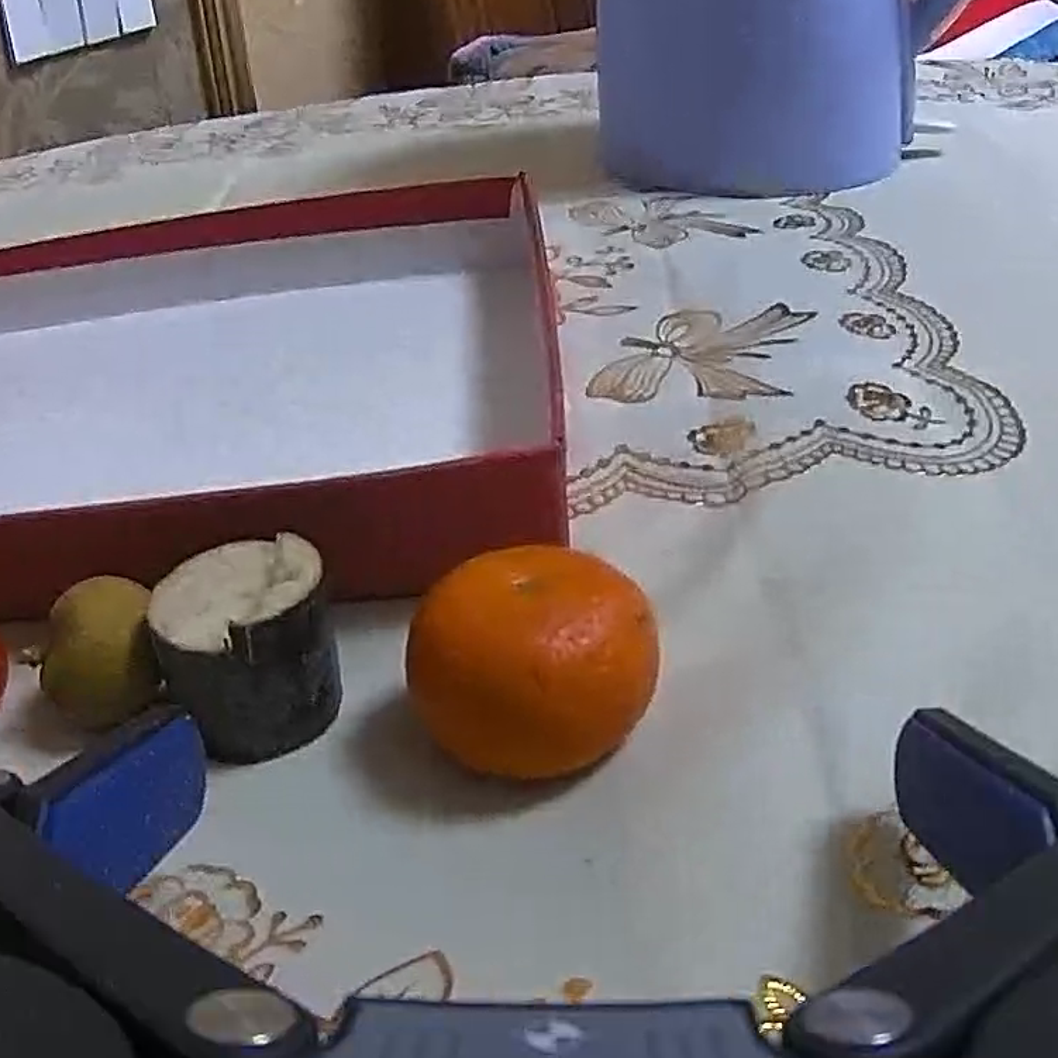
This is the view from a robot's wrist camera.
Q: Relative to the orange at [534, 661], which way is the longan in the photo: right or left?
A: left
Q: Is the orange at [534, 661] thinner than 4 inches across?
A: yep
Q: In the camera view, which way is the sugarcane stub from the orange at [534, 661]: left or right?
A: left
